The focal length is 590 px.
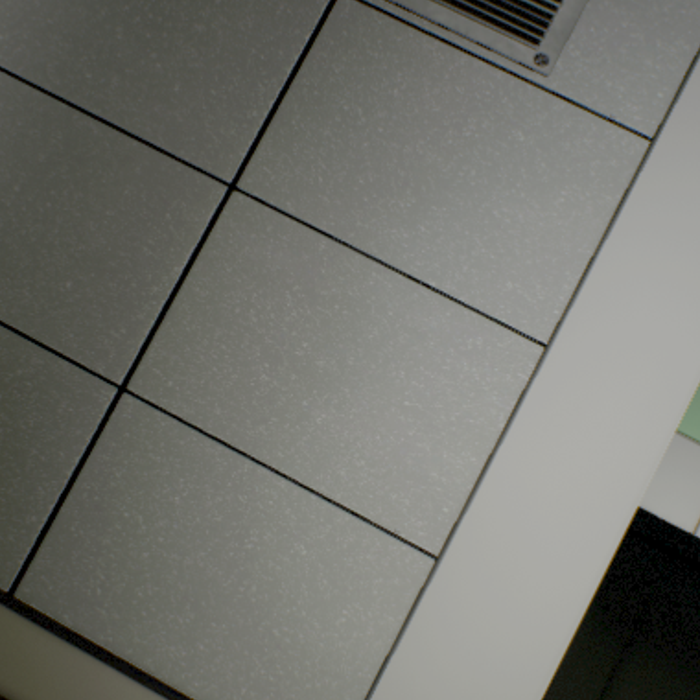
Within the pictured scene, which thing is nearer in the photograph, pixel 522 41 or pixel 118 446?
pixel 118 446

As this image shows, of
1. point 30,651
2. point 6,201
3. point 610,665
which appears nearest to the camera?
point 30,651

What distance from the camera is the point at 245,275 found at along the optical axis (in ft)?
4.08

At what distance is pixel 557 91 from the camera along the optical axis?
4.26 feet

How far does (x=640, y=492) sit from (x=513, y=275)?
50 cm

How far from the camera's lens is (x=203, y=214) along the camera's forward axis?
1.25 m

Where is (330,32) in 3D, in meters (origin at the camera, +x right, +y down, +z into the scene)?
(-0.05, -0.68, 1.30)

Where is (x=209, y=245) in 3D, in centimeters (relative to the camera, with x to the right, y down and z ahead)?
(-30, -22, 125)

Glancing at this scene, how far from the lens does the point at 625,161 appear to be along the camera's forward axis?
4.22 feet

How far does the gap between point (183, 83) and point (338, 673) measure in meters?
1.28

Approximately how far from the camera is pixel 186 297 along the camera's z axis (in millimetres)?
1235

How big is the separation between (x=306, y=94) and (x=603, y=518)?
1067 mm

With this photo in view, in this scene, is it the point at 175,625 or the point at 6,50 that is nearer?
the point at 175,625

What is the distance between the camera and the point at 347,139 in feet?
4.19

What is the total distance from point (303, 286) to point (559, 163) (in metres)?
0.60

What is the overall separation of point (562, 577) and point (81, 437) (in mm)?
1016

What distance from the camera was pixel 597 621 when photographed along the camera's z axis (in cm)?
352

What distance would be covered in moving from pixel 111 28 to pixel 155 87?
168mm

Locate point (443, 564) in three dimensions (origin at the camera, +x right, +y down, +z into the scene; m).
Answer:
(0.18, 0.43, 1.17)

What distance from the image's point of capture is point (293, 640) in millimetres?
1165

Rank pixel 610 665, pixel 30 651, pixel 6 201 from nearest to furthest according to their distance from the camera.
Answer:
pixel 30 651
pixel 6 201
pixel 610 665

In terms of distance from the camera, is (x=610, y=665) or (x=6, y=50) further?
(x=610, y=665)

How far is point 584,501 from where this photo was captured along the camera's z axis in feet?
3.89
